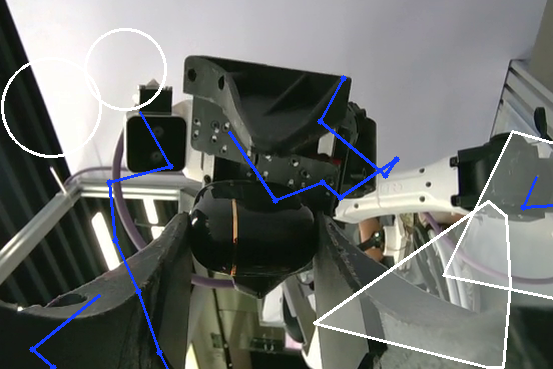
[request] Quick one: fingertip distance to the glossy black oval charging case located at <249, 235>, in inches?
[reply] 0.9
